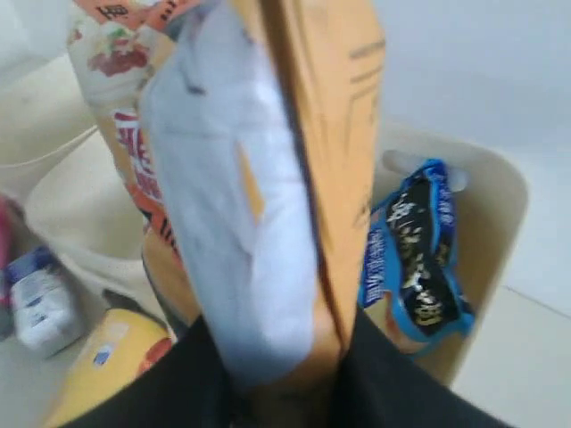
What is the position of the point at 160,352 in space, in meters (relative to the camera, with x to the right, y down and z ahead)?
(-0.098, 0.126, 0.352)

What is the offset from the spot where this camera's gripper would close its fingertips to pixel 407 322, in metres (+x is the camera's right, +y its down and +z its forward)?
(0.080, 0.050, 0.163)

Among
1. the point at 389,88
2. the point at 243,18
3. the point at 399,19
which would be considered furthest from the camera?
the point at 389,88

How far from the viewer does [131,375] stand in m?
0.339

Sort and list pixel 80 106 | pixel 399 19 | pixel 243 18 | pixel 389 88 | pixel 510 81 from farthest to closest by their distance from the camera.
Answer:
pixel 80 106, pixel 389 88, pixel 399 19, pixel 510 81, pixel 243 18

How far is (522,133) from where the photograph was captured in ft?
1.041

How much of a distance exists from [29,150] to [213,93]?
531 millimetres

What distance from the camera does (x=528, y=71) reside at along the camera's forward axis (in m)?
0.288

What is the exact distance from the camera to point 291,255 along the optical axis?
0.069 m

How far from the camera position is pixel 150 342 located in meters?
0.357

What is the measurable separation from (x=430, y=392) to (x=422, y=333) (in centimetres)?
23.6

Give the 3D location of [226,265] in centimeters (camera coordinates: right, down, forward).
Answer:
(-0.9, 1.1, 7.0)

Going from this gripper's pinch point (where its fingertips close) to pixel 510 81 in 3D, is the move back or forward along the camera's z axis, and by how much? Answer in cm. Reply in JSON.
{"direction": "forward", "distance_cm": 18.0}

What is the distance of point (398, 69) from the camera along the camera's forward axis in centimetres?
35.7

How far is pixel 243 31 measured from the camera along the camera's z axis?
0.061 metres

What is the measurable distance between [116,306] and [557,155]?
38.3 cm

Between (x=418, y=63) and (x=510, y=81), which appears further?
(x=418, y=63)

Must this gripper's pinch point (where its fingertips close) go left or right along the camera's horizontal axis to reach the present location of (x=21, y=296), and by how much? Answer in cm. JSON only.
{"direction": "left", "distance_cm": 25.6}

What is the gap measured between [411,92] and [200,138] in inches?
12.93

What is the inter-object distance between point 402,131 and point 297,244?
0.333 m

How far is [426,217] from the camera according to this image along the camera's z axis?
12.83 inches

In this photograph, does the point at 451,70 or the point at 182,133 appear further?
the point at 451,70

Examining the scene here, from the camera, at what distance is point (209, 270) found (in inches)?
2.80

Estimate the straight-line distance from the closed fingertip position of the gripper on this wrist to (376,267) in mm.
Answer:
199

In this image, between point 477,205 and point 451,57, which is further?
point 477,205

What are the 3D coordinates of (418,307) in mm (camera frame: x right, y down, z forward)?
(87, 72, 285)

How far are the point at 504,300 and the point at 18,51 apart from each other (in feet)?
2.610
